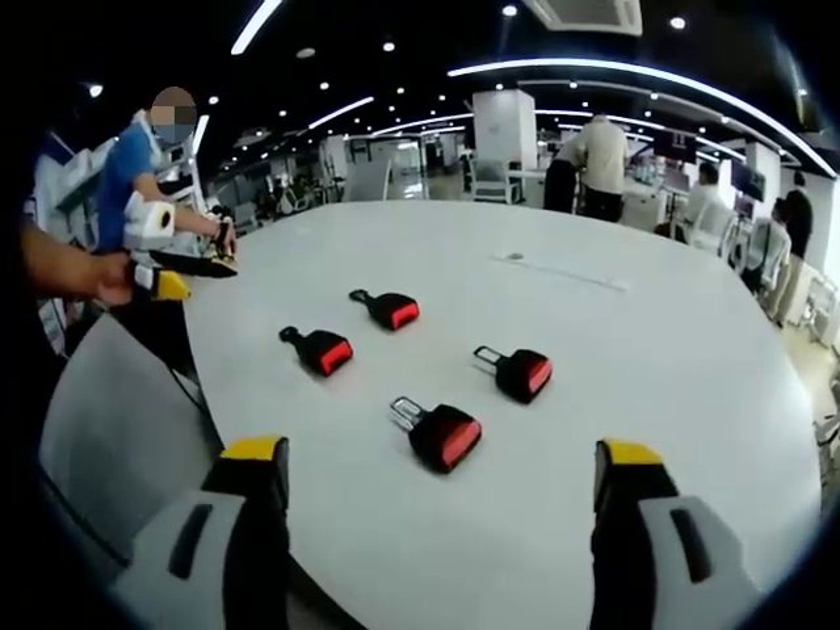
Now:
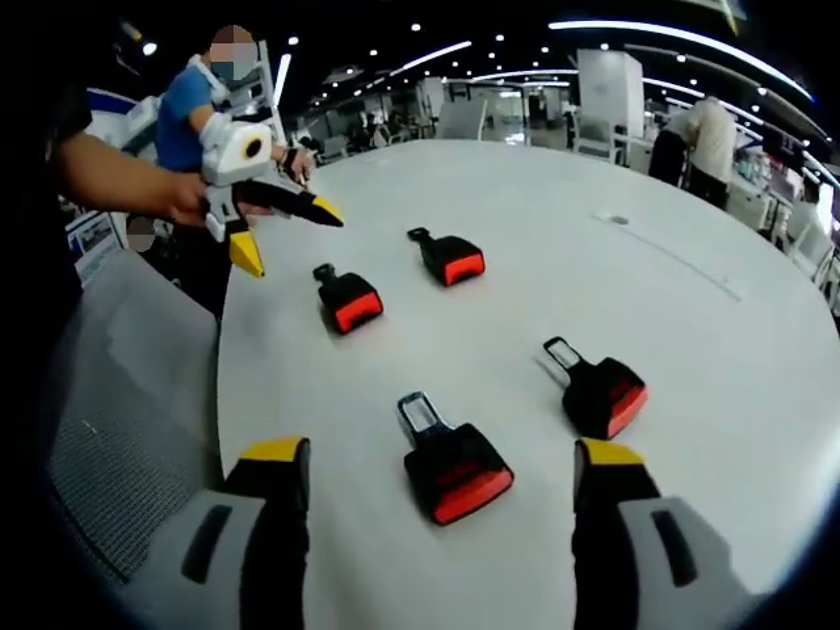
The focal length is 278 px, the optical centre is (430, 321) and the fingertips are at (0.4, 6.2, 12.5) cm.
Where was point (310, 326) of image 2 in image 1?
[293, 374]
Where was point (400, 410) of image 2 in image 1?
[394, 409]
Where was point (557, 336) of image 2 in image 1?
[481, 346]
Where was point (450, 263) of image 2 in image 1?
[394, 312]
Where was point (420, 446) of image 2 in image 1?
[415, 426]
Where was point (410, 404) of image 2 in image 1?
[399, 404]
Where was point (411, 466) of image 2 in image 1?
[412, 440]
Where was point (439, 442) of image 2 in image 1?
[426, 415]
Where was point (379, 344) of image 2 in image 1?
[355, 378]
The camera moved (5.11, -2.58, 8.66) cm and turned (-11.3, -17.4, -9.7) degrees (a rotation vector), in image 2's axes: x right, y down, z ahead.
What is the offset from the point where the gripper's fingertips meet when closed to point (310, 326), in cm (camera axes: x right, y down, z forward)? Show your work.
Match in image 1: (293, 374)
Lens distortion: too large to triangulate
Depth by eye ≈ 27.0 cm
Right of the camera ≈ -12.5 cm
Down from the camera ≈ 0.5 cm
Offset = (right, down, depth) - fingertips = (-12.5, 0.5, 27.0) - (0.4, 6.2, 12.5) = (-12.9, -5.7, 14.5) cm
Between the fingers? no
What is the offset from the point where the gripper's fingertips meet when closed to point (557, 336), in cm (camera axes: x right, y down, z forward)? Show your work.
Match in image 1: (481, 346)
Lens distortion: small
Corrected for the turn = (481, 346) rotated by (11.3, 17.4, 9.7) degrees = (575, 307)
Disparity in y = 307 - 336 = -29 px
Pixels from centre = 307 - 321 = -14 px
Depth = (focal length * move down - pixels from centre * move ahead) / disparity = (278 * (-2.58) - (-14) * 8.66) / (-29) = (-717.24 - (-121.24)) / (-29) = -596 / (-29) = 20.6 cm
Right of the camera ≈ 10.2 cm
Down from the camera ≈ 1.2 cm
Offset = (right, down, depth) - fingertips = (10.2, 1.2, 20.6) - (0.4, 6.2, 12.5) = (9.8, -5.0, 8.1) cm
Between the fingers? no
